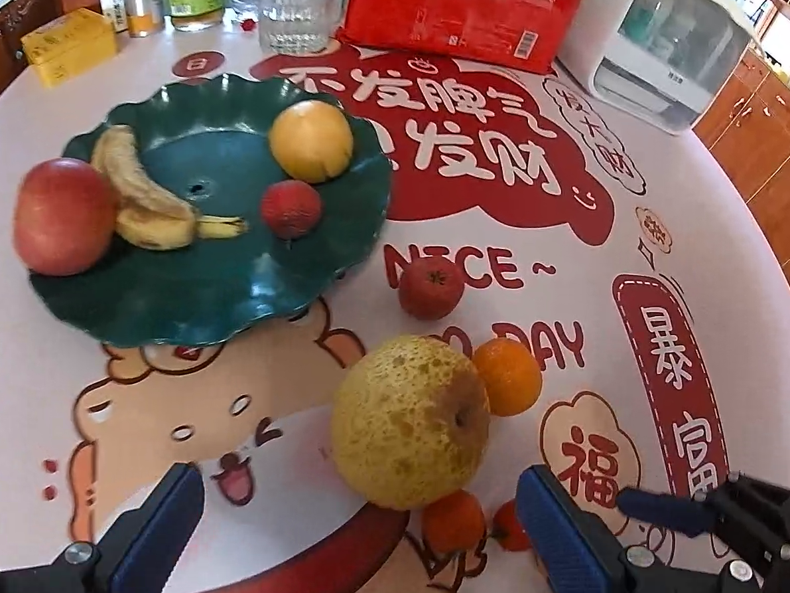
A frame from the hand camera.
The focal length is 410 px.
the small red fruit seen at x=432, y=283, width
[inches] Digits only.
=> 1.4
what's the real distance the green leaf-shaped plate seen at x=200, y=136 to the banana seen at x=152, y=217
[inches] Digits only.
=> 4.5
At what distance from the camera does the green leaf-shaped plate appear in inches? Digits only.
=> 10.1
